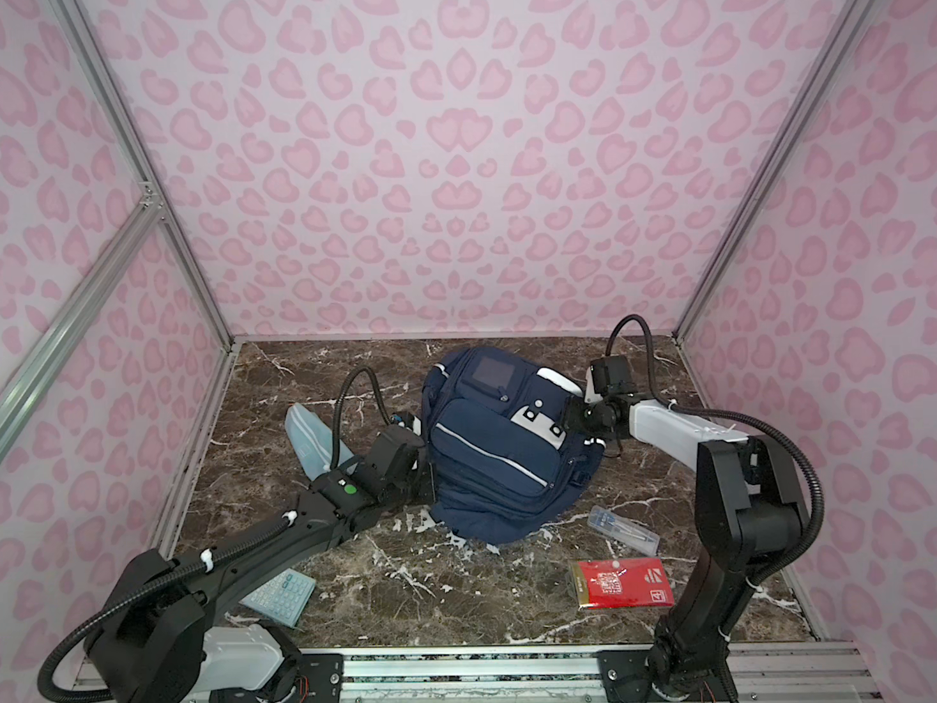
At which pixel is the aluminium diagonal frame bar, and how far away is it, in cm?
(147, 208), 91.3 cm
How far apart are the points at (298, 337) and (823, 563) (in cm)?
119.9
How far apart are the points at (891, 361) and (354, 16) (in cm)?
98.7
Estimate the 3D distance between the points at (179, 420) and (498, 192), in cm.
85.6
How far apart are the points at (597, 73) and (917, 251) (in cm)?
55.0
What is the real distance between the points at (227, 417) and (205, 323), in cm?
26.1
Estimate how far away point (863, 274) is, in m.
0.758
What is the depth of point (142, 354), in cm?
94.4
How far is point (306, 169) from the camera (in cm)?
93.9
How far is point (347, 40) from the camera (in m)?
0.786
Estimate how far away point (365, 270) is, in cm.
111.9
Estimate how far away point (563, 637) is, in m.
0.789
